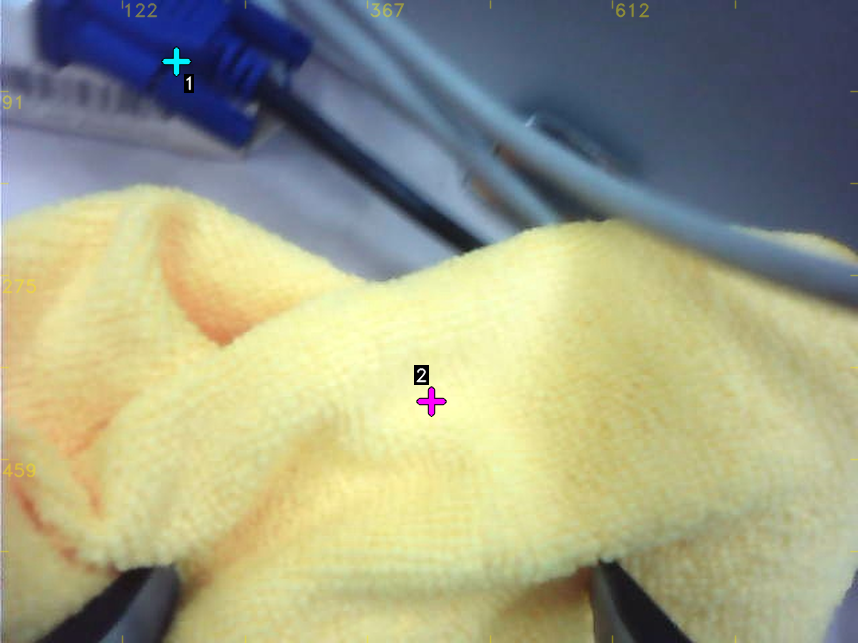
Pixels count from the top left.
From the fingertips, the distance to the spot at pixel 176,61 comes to 9.4 cm.
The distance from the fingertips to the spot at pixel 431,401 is 2.5 cm.
